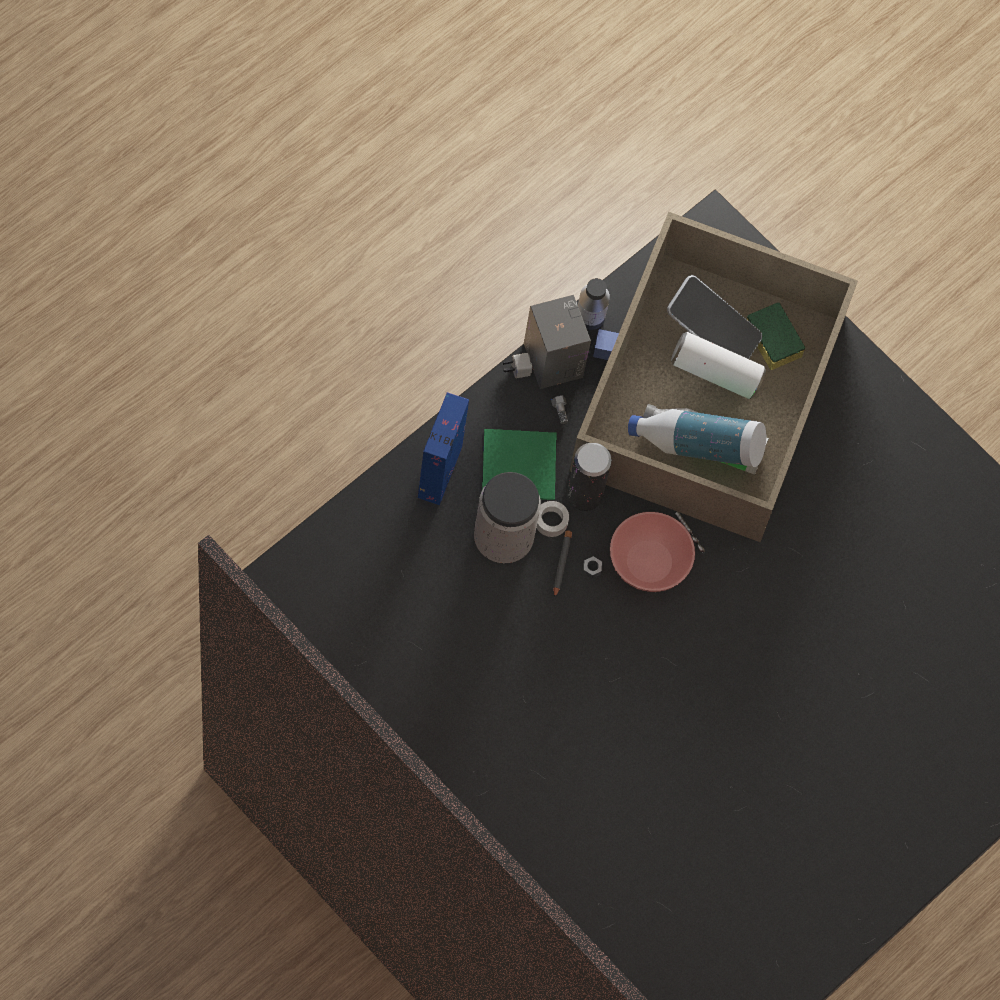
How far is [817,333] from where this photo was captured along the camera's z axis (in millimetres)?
5180

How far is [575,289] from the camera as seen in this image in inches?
238.35

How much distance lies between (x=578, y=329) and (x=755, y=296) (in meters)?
0.333

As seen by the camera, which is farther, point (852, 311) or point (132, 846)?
point (852, 311)

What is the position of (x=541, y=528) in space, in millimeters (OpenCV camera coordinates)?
(61, 42, 5007)

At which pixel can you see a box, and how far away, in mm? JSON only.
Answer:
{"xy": [443, 448], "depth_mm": 4881}

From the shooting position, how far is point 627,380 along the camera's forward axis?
5127 millimetres

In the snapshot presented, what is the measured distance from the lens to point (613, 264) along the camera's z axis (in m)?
6.079

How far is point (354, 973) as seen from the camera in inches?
217.97

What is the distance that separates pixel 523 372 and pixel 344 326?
0.951 metres

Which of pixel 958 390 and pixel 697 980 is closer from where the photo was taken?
pixel 697 980

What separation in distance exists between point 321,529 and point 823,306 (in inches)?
32.98

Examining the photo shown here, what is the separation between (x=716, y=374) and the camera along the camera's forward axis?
16.594 ft

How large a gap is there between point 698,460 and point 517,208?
45.50 inches

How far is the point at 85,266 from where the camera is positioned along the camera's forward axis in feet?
19.697

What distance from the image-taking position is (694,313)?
5.083 m

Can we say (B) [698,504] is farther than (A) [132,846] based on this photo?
No

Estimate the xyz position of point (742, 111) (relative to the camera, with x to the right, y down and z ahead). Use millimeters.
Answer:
(440, -704, 6221)
